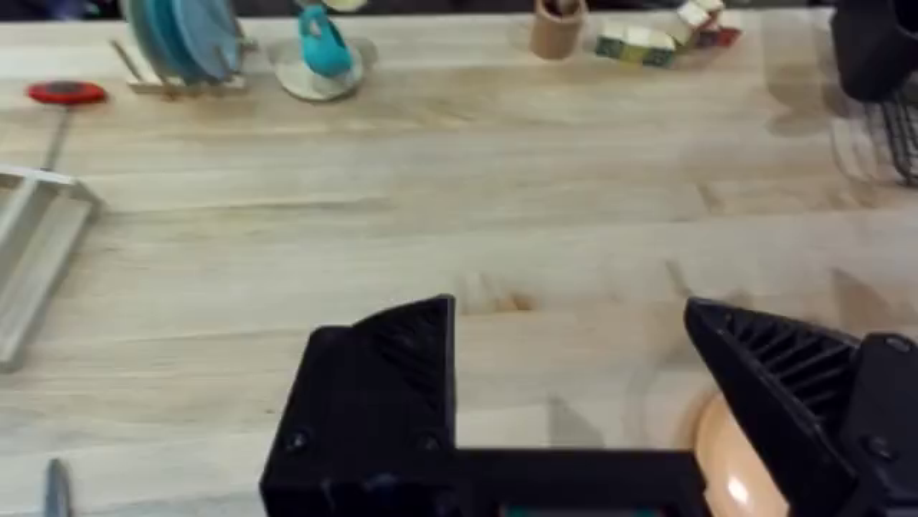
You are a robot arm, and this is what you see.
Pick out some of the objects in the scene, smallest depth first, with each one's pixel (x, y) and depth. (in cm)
1. blue plate: [142, 33], 50.9 cm
2. white wooden tray: [43, 216], 52.3 cm
3. teal mug: [324, 50], 53.5 cm
4. blue plate: [175, 66], 53.9 cm
5. blue plate: [205, 28], 54.4 cm
6. black container: [875, 40], 56.2 cm
7. red handled screwdriver: [68, 94], 57.6 cm
8. white saucer: [291, 72], 61.3 cm
9. brown cup: [555, 35], 62.0 cm
10. black wire rack: [900, 114], 64.6 cm
11. small green box: [661, 58], 64.7 cm
12. small green box: [607, 48], 64.9 cm

